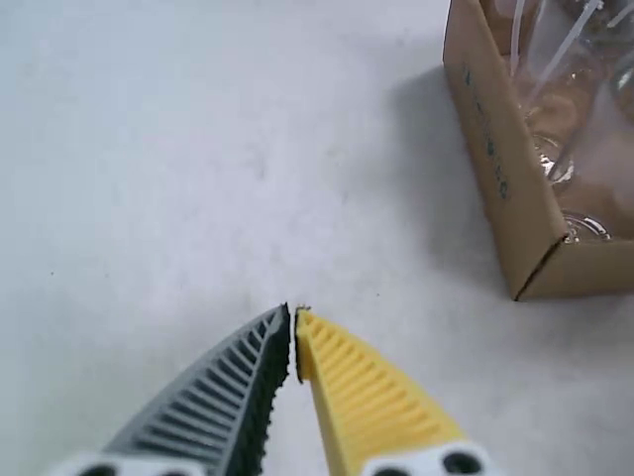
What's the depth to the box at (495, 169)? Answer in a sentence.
The box at (495, 169) sits 7.6 inches from the camera.
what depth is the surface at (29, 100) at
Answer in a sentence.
The distance from the camera to the surface at (29, 100) is 11.3 inches.
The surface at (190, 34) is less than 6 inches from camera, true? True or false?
false
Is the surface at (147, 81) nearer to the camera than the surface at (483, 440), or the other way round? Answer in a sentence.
Between the surface at (483, 440) and the surface at (147, 81), the one closer to the camera is the surface at (483, 440).
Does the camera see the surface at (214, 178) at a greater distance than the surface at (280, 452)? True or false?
true
